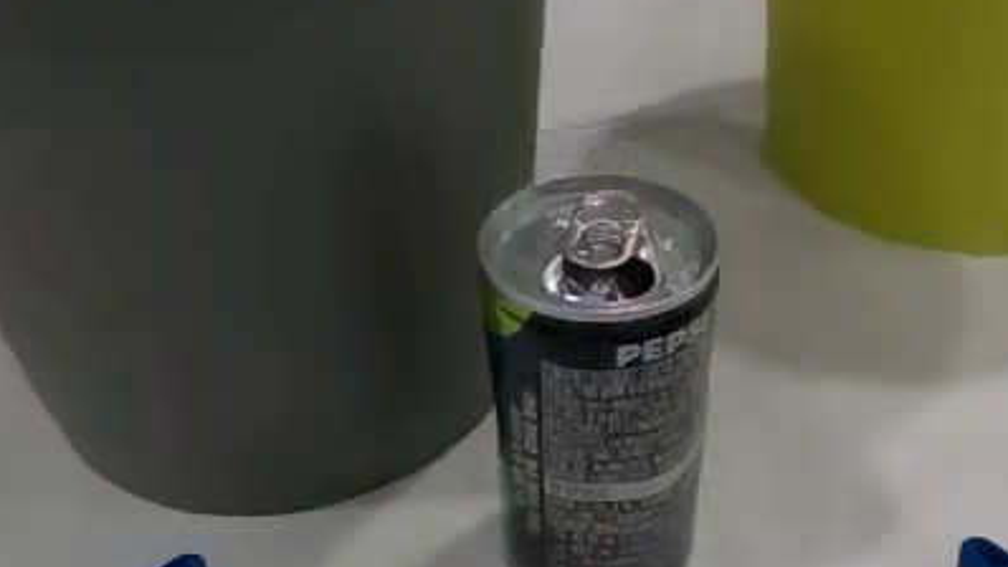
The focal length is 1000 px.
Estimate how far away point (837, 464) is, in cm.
29.9
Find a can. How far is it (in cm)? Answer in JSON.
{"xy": [601, 396], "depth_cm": 20.8}
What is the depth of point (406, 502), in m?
0.288
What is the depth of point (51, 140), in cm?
20.2
